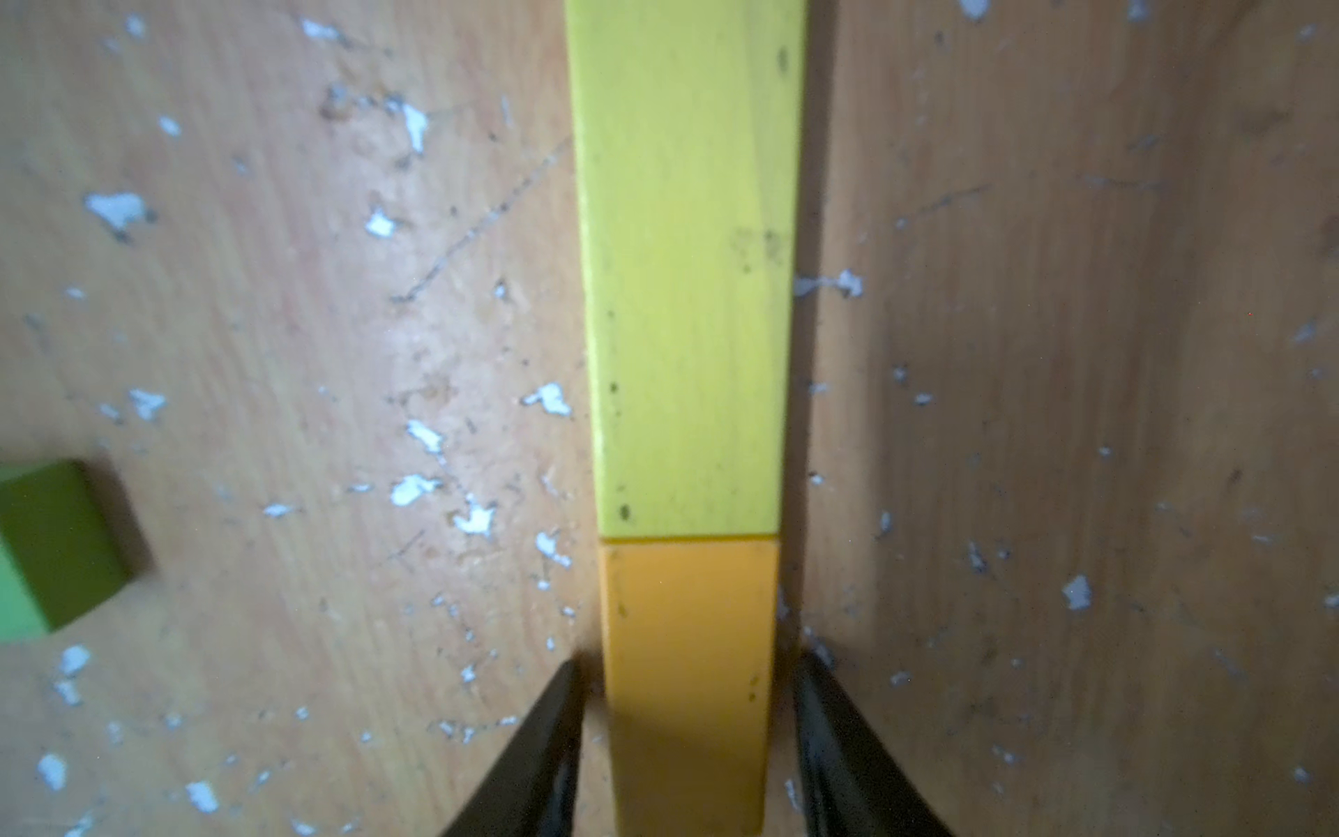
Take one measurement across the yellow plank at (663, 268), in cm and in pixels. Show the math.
True size ≈ 2.8 cm
Opposite edges: (583, 268), (791, 268)
Apparent size = 791 - 583 = 208 px
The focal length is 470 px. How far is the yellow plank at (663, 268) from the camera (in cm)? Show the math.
Distance from the camera = focal length · true size / apparent size = 470 · 2.8 / 208 = 6.3 cm
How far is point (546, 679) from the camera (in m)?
0.096
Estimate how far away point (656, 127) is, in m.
0.060
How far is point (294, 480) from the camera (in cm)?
8.3
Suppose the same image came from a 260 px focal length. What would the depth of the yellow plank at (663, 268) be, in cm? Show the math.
Distance from the camera = focal length · true size / apparent size = 260 · 2.8 / 208 = 3.5 cm
